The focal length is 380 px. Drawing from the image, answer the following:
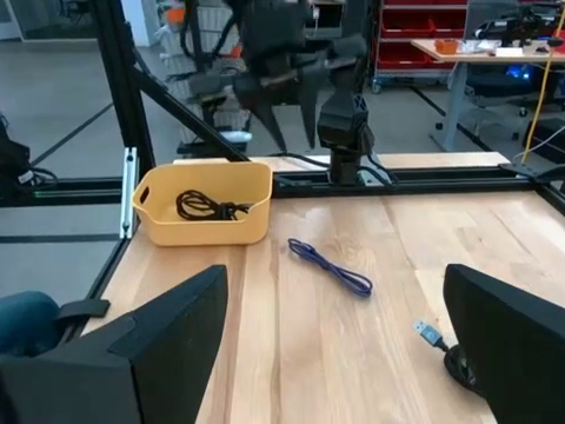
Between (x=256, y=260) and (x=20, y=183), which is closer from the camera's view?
(x=256, y=260)

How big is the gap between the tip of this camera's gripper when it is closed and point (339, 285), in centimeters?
39.4

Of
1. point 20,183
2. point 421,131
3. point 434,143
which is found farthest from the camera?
point 421,131

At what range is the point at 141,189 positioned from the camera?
58.1 centimetres

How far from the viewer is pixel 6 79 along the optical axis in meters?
4.522

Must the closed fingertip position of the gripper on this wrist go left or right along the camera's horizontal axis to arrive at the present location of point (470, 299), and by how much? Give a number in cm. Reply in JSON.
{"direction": "right", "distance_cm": 3.0}

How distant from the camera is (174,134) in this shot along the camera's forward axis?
2924 mm

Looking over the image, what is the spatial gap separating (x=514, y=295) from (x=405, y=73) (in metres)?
4.295

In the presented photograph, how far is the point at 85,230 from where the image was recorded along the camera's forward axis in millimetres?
2031

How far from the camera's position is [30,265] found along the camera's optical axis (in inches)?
70.62

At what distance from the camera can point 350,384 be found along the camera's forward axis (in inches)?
14.68

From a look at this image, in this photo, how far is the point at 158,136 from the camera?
9.560ft

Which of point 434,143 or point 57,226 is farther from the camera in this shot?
point 434,143

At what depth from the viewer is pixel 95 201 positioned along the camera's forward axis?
2.250ft

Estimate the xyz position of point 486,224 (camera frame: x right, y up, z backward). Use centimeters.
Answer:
(32.7, -2.0, -59.4)

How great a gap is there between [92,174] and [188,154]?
61.5 cm

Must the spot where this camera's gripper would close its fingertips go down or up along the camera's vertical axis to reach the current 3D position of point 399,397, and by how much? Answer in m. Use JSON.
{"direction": "down", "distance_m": 0.159}

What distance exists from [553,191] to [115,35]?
0.749 m

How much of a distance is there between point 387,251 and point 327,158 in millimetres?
308

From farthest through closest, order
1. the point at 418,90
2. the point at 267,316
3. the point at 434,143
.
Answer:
the point at 418,90
the point at 434,143
the point at 267,316

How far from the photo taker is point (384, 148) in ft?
9.084

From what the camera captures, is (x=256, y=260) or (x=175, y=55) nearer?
(x=256, y=260)

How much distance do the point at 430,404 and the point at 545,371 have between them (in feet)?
1.099

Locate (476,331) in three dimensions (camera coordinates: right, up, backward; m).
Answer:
(0.046, -0.028, -0.088)

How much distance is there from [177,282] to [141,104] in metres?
0.290

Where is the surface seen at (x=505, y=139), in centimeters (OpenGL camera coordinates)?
(172.1, 55.9, -285.6)

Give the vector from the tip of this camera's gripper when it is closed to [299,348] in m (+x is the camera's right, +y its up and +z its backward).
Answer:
(0.004, -0.128, -0.303)
